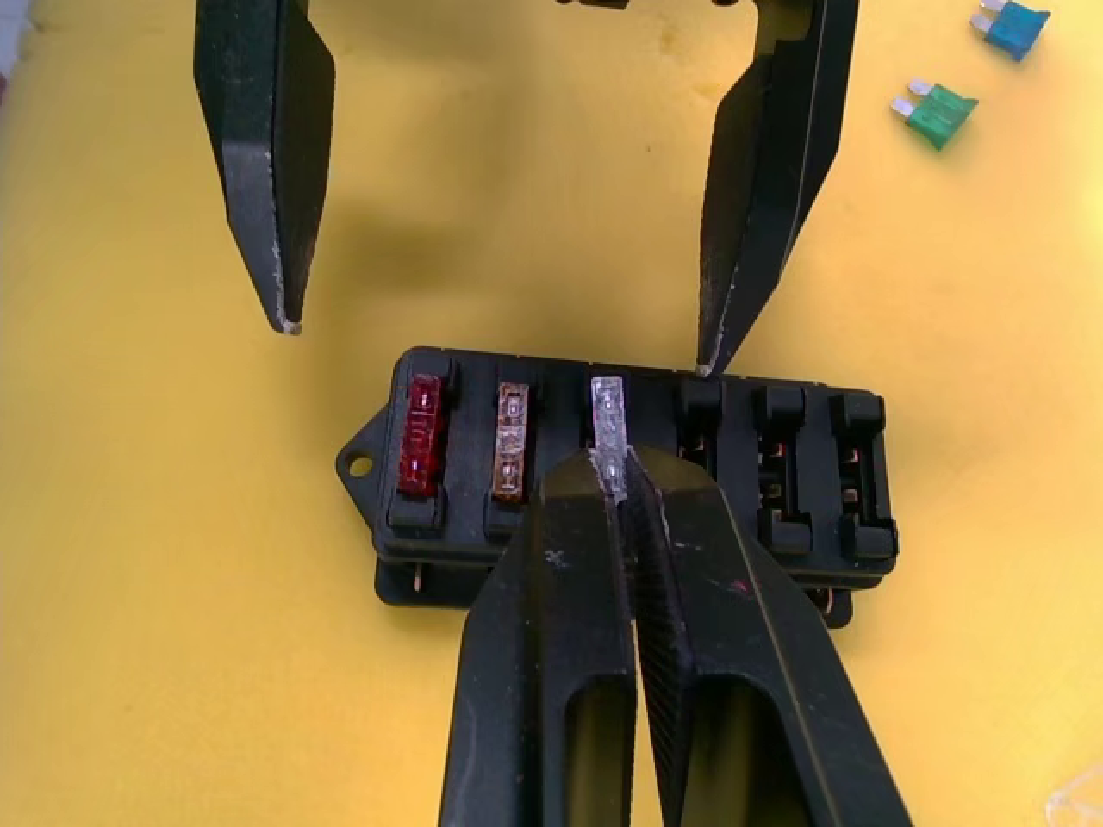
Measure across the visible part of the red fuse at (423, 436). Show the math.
Actual span ≈ 2.1 cm
Opposite edges: (418, 497), (429, 376)
Apparent span = √((429 − 418)² + (497 − 376)²) = 121 px
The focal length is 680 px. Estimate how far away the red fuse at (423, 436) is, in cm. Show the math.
Depth = focal length × actual span ÷ apparent span = 680 × 2.1 ÷ 121 = 11.8 cm
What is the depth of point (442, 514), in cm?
11.5
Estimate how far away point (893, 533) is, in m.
0.123
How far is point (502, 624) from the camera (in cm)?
6.5
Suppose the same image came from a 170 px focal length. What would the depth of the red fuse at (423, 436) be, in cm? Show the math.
Depth = focal length × actual span ÷ apparent span = 170 × 2.1 ÷ 121 = 3.0 cm
